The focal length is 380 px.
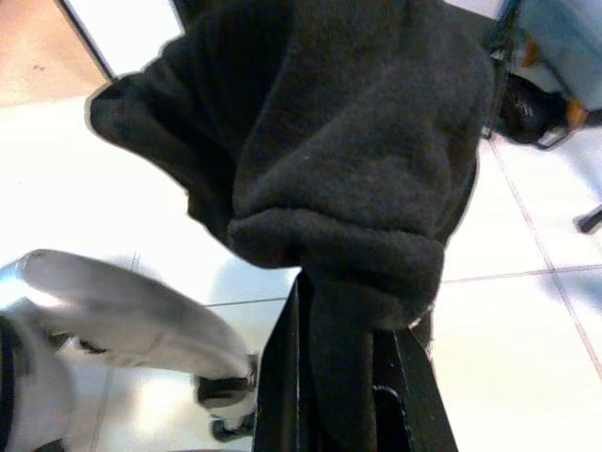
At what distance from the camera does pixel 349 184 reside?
6.4 cm

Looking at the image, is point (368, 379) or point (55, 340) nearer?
point (368, 379)

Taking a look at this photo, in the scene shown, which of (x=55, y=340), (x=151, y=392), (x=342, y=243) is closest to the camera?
(x=342, y=243)

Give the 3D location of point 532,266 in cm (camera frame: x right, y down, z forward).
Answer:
(53.2, 11.0, 87.3)

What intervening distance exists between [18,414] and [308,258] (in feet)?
0.966

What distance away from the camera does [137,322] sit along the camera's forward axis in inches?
15.20

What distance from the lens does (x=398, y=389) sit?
65 millimetres

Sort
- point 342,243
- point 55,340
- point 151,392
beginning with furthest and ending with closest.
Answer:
point 151,392, point 55,340, point 342,243

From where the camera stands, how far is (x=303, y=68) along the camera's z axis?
0.077 meters

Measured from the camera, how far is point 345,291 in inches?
2.47

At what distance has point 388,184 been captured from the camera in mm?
64

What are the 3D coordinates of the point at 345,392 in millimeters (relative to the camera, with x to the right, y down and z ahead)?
(7, 29, 63)

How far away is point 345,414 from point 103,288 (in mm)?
368

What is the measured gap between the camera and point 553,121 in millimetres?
1037

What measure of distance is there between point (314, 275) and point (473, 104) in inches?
1.89

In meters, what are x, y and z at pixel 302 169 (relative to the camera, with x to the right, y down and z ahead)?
(0.000, -0.009, 0.067)

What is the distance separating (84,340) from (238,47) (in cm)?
36.4

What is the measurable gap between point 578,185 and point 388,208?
1.136 m

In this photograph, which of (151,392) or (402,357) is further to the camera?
(151,392)

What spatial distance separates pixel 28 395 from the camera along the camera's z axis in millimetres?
265

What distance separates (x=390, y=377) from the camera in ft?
0.218

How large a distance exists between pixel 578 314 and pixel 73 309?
0.921 metres
